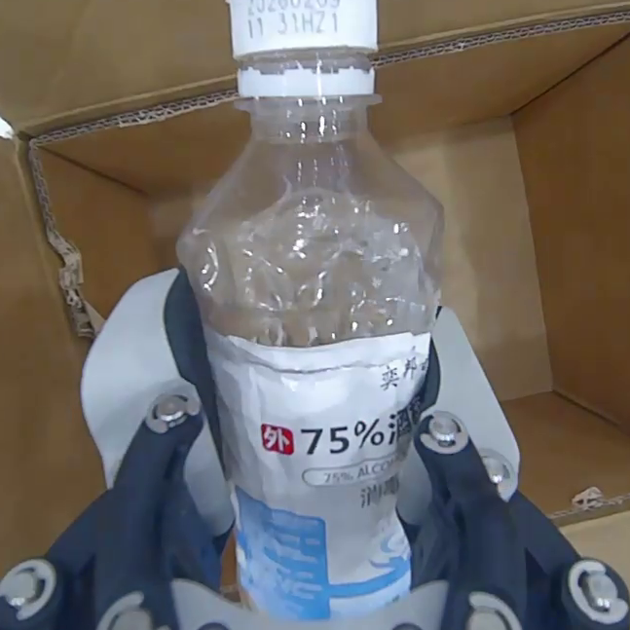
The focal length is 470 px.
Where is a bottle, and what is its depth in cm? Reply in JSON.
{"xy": [312, 254], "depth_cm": 8.8}
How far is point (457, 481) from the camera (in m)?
0.083
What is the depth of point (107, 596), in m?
0.063
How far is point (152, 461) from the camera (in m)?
0.083
